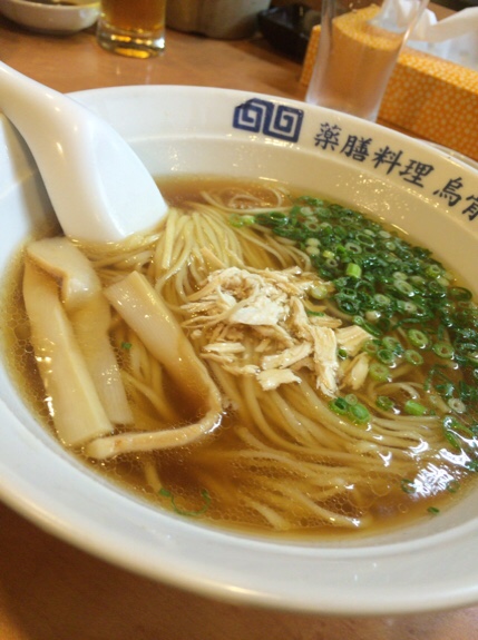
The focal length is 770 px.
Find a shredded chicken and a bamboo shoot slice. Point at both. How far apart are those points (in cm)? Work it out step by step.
Shredded chicken: at (272, 330), depth ≈ 28.5 cm
Bamboo shoot slice: at (61, 363), depth ≈ 25.3 cm
Difference in the image plane ≈ 7.2 cm
Depth difference = 28.5 - 25.3 = 3.2 cm
Straight-line distance = √(difference in the image plane² + depth difference²) = √(7.2² + 3.2²) = 7.9 cm
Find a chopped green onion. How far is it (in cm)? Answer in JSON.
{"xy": [184, 511], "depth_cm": 22.8}
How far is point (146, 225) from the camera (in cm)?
32.6
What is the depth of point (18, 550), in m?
0.215
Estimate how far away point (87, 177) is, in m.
0.293
